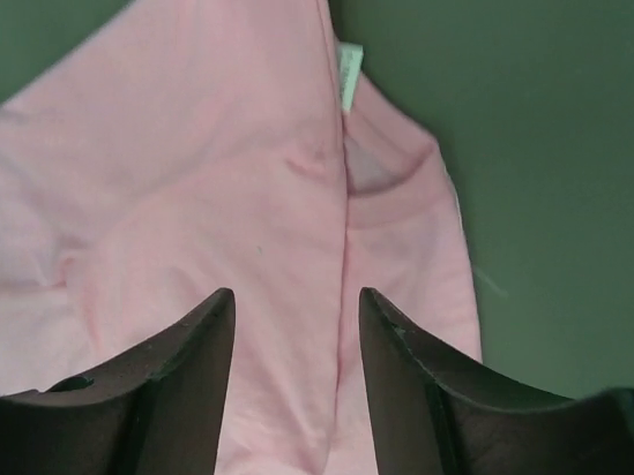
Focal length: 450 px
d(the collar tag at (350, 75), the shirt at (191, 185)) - 11 centimetres
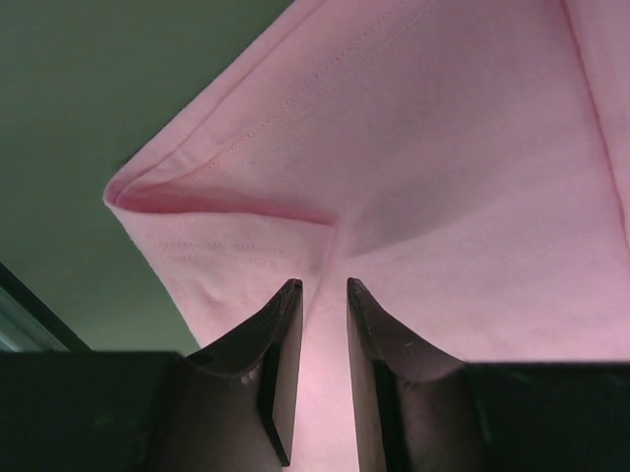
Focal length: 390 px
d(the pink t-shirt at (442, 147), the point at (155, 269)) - 13 centimetres
